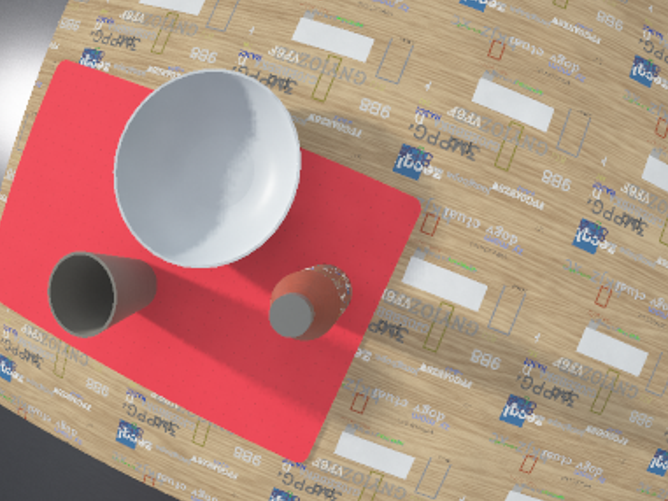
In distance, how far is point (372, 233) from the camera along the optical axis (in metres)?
0.532

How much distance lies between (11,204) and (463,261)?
539mm

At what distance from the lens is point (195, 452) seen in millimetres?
565

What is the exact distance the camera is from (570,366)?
1.678ft

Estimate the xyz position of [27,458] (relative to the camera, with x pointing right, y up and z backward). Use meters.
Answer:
(-0.888, -0.562, -1.277)

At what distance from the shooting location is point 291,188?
1.653 ft

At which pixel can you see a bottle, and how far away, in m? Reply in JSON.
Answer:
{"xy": [319, 296], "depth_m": 0.396}

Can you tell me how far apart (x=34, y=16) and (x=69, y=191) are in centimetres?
103.4

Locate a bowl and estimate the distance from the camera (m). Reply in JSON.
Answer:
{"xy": [207, 169], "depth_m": 0.547}

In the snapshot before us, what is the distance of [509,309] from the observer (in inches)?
20.43

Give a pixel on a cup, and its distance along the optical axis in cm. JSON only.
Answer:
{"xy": [93, 293], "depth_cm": 52.7}

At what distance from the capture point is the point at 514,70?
513 millimetres

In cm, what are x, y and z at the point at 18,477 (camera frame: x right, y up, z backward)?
(-94.0, -63.1, -128.5)

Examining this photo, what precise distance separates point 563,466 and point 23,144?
739 millimetres

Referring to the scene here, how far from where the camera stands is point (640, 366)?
501 millimetres

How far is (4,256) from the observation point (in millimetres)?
589
